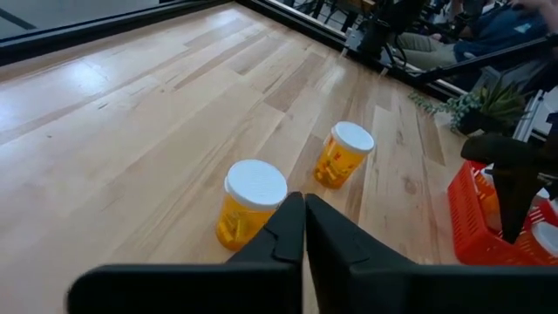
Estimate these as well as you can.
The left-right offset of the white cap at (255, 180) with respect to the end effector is 2.9 centimetres left.
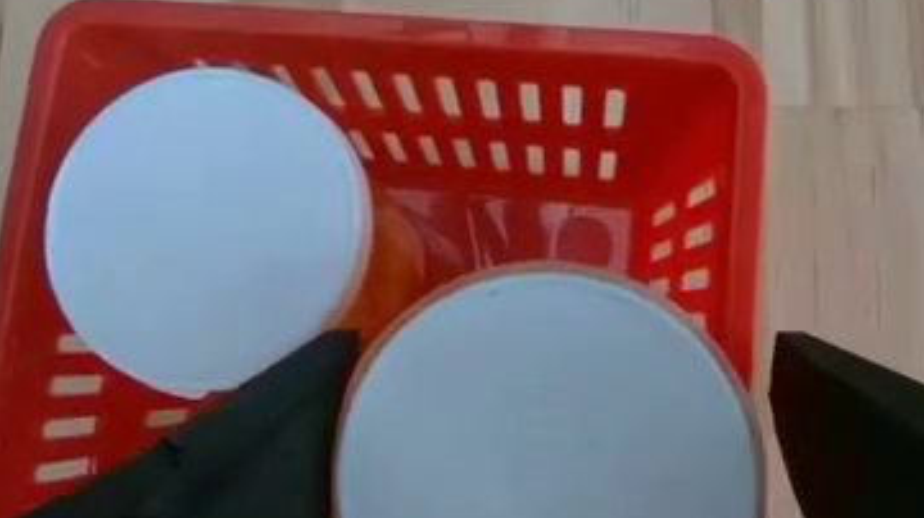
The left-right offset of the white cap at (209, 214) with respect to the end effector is 5.0 centimetres left.
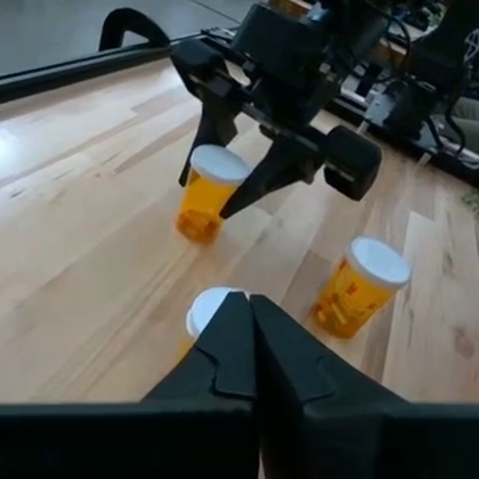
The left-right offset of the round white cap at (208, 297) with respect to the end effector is 1.3 centimetres left.
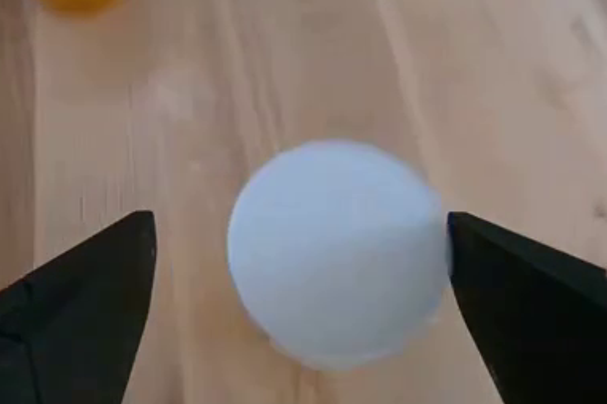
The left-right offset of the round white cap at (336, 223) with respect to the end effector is 0.5 centimetres right.
